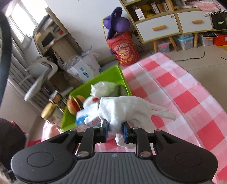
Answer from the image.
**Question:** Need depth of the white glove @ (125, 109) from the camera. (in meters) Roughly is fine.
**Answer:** I'd estimate 0.13 m.

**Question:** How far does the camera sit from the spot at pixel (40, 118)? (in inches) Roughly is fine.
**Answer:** About 57 in from the camera.

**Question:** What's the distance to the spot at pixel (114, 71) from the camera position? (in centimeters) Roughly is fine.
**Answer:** The spot at pixel (114, 71) sits about 40 cm away.

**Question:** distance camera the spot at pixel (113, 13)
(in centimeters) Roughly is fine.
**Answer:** The spot at pixel (113, 13) sits about 65 cm away.

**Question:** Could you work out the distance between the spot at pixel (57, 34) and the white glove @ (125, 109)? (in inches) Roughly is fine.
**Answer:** Roughly 64 in.

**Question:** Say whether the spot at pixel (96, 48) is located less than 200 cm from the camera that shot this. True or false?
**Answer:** true

